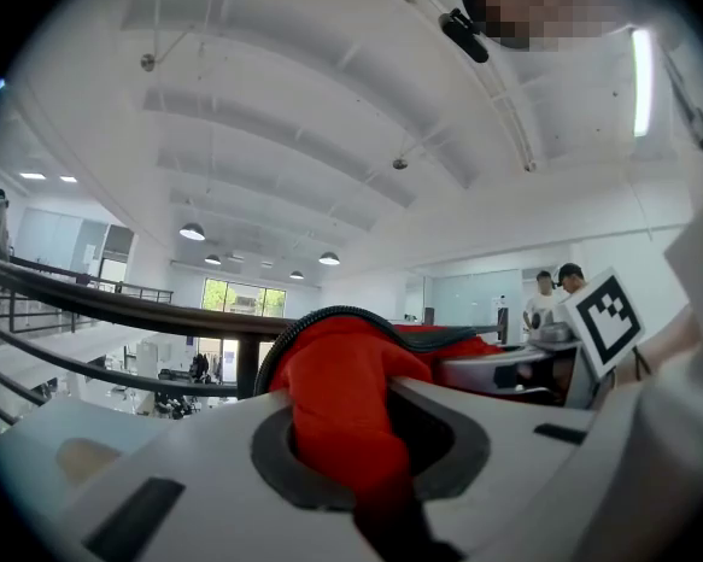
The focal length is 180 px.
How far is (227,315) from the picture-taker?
0.482 metres

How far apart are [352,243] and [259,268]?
346.8 centimetres

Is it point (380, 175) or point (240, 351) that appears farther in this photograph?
point (380, 175)

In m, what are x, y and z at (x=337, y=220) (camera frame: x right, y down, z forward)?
(-0.411, -1.698, 4.920)

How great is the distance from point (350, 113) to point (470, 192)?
2587 mm

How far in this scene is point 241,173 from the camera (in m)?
3.498

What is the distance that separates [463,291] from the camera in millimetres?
4712

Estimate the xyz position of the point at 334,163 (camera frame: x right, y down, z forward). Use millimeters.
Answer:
(-343, -2245, 3124)

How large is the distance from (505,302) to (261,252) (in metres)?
7.313

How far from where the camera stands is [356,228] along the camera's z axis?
5.393 m

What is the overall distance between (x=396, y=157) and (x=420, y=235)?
70.73 inches

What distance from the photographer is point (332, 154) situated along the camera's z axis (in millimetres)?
3027

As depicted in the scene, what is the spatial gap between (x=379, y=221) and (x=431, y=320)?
316.4cm

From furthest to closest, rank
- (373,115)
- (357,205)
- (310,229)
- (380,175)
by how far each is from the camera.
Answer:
(310,229), (357,205), (380,175), (373,115)

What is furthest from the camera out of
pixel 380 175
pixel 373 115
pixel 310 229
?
pixel 310 229

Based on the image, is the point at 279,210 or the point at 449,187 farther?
the point at 279,210

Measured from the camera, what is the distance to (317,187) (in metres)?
3.951

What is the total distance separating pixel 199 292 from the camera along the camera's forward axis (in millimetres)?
6244

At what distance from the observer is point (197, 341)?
19.765ft

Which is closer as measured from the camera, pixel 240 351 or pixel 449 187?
pixel 240 351

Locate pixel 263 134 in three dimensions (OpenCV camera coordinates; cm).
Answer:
(-151.2, -246.3, 243.4)

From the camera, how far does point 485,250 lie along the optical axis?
2657mm

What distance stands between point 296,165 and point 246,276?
4398 mm
